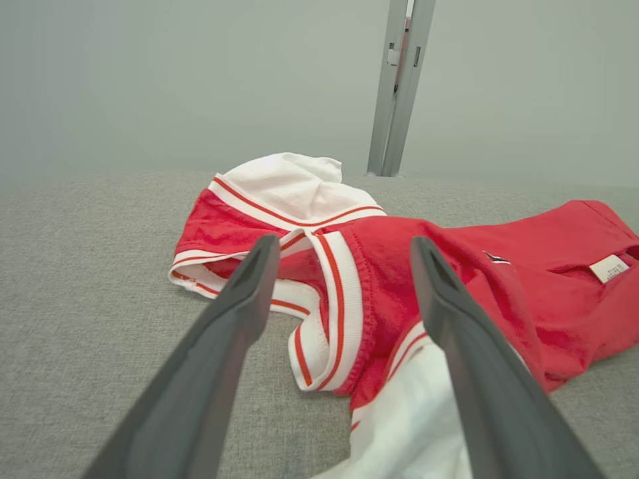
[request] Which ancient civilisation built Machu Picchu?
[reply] The Inca
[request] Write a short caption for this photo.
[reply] A red and white garment lies crumpled on a grey surface in front of a robot gripper.
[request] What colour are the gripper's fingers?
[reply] Dark grey
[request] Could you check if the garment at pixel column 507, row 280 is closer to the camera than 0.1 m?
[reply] No
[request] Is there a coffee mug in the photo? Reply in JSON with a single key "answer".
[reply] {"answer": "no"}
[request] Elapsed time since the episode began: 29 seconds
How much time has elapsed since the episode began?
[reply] 29 seconds have elapsed since the episode began.
